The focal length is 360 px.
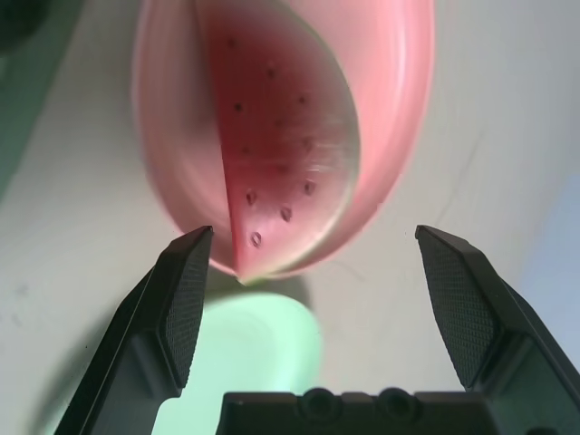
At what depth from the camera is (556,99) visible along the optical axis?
0.43 metres

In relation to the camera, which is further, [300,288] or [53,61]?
[300,288]

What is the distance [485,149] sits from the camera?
35.8cm

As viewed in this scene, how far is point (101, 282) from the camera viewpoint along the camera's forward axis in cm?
17.0

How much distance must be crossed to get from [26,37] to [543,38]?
1.422 ft

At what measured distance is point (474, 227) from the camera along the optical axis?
16.39 inches

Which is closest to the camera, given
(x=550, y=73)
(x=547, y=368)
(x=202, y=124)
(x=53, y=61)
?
(x=547, y=368)

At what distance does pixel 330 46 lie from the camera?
7.76 inches

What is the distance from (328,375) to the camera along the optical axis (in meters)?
0.33

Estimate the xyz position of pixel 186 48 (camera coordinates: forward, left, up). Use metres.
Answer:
(0.156, 0.043, 0.074)

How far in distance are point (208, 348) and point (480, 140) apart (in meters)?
0.31

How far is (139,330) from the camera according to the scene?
0.08m

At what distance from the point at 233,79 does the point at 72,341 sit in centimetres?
14.5

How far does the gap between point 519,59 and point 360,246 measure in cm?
24.5

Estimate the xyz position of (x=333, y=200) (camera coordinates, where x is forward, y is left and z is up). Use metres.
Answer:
(0.172, -0.023, 0.008)

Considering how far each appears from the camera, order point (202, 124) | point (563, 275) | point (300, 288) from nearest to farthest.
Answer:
point (202, 124)
point (300, 288)
point (563, 275)

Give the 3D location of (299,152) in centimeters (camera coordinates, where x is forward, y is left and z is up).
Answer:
(16.2, -0.7, 2.9)

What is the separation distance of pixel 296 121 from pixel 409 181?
0.562 ft

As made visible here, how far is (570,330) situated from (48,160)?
2.379 ft

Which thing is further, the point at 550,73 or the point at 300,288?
the point at 550,73

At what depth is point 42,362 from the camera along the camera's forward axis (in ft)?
0.54

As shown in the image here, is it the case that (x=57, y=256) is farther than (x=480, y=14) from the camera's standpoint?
No

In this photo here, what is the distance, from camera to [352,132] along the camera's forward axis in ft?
0.55
